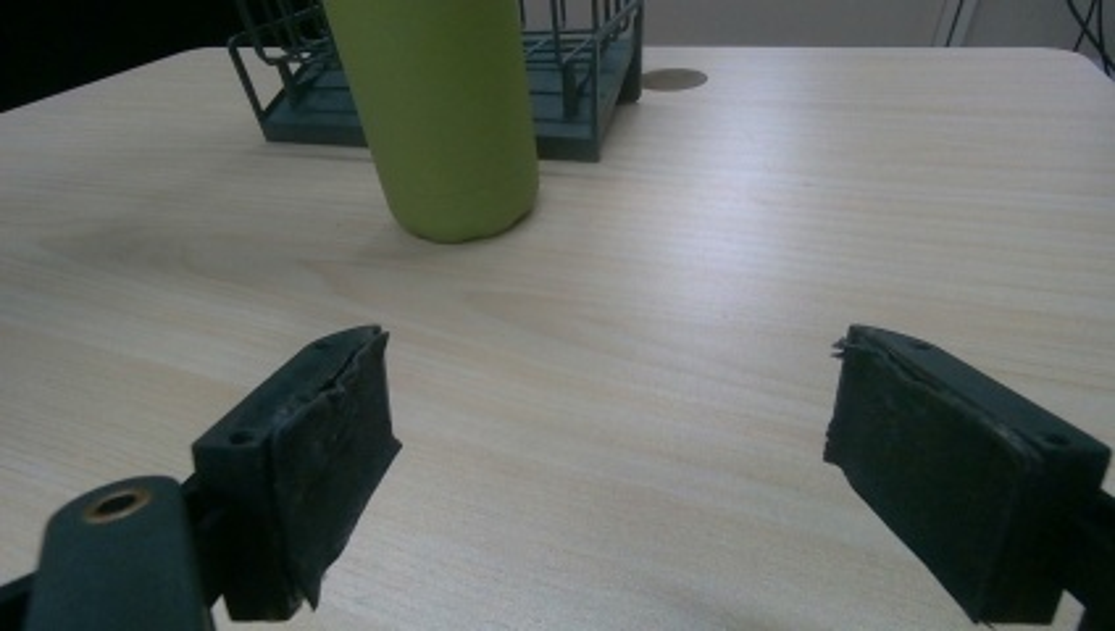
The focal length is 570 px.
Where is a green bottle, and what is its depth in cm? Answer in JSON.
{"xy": [432, 51], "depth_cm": 19.9}
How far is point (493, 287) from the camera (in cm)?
22.2
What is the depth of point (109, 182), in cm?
33.8
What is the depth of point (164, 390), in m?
0.192
